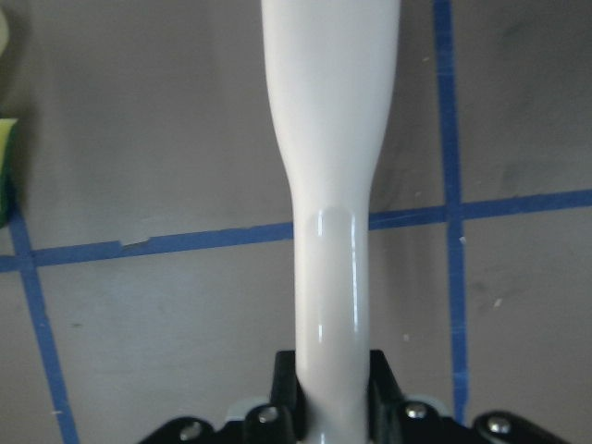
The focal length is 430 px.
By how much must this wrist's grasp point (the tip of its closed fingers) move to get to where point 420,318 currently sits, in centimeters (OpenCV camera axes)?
(6.1, -0.1, 9.6)

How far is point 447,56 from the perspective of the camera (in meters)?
0.228

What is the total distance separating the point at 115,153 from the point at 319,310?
15.7 cm

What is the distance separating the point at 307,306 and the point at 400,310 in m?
0.136

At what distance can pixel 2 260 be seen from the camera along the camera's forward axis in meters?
0.239

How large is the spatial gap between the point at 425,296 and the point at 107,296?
18.5 centimetres

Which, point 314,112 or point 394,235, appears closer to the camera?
point 314,112

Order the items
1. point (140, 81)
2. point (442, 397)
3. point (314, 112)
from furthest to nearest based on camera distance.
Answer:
point (442, 397), point (140, 81), point (314, 112)

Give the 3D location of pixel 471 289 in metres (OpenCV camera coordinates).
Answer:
(0.103, 0.039, 0.254)

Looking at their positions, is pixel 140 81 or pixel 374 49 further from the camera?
pixel 140 81

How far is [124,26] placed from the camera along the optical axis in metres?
0.218

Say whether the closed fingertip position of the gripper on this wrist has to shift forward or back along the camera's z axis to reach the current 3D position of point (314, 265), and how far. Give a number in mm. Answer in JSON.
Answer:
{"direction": "back", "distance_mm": 26}

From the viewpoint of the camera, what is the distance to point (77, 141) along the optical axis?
0.749 feet

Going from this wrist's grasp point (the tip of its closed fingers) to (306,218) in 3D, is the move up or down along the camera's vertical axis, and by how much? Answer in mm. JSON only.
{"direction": "up", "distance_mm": 59}

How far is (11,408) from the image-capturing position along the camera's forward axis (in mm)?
258

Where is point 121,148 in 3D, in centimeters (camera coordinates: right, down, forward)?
(-9.4, -4.0, 23.0)

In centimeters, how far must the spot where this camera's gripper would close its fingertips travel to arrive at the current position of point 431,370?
12.9

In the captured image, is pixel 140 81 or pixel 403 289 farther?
pixel 403 289

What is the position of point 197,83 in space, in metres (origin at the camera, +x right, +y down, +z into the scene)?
(-0.052, -0.073, 0.225)

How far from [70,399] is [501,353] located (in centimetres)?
26.4

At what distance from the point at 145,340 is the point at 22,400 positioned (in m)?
0.085

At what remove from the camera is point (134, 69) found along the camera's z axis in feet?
0.730

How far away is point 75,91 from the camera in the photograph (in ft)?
0.732

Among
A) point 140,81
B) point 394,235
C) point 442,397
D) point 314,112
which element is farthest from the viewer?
point 442,397

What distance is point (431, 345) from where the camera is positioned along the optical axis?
10.26 inches

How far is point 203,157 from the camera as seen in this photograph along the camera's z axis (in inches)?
9.17
